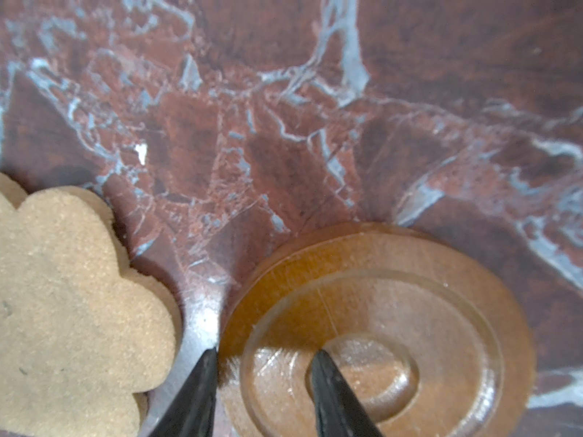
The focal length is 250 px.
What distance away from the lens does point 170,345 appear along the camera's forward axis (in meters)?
0.092

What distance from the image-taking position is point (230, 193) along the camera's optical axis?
84 mm

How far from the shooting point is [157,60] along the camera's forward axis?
72 mm

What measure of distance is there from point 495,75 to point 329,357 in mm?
95

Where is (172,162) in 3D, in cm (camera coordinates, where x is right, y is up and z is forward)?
(-4.1, 1.8, 8.0)

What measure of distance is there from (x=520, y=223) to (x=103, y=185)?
0.464 ft

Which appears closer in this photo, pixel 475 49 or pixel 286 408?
pixel 475 49

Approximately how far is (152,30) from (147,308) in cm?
8.8

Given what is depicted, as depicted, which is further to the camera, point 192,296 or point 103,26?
point 192,296

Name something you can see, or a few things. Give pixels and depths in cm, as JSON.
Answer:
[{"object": "paw coaster", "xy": [34, 283], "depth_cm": 8.4}, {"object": "bench", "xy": [262, 113], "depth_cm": 7.8}]

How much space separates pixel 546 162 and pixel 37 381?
0.683 feet

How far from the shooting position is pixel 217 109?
77mm

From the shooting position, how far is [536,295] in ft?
0.317

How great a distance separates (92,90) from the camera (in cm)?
7.3

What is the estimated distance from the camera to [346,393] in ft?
0.234

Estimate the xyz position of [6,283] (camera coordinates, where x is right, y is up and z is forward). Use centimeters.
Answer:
(-11.3, -2.4, 8.4)

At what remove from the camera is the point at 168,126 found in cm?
7.7
